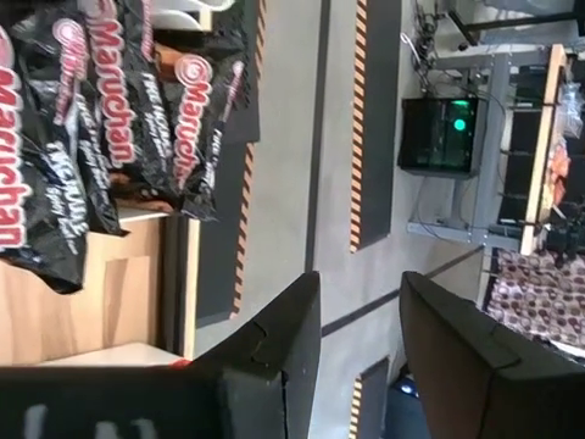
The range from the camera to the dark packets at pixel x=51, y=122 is 18.0 centimetres.
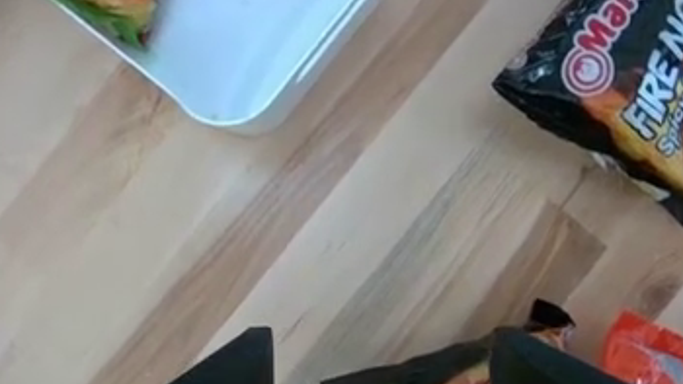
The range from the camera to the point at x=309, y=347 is 32.9 centimetres.
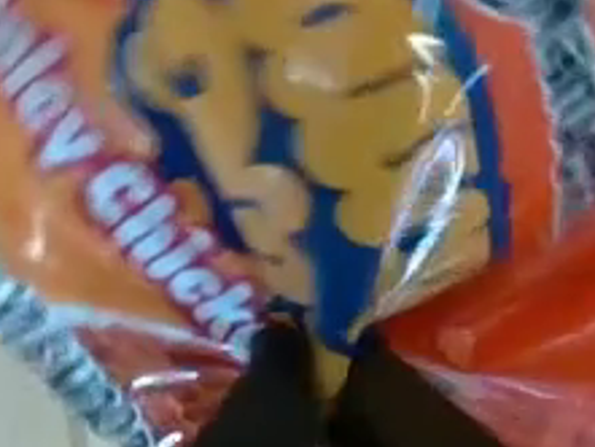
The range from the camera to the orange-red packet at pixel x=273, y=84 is 9.2 centimetres.
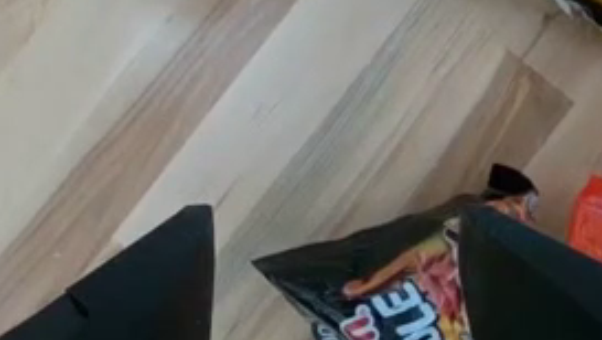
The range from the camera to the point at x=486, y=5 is 33.3 centimetres.
